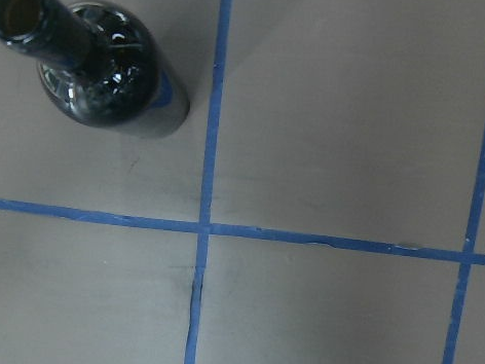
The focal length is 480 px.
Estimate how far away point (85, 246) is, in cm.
45.1
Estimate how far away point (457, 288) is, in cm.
43.6
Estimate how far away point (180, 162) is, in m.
0.435
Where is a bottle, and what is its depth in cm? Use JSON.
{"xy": [105, 74], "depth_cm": 25.6}
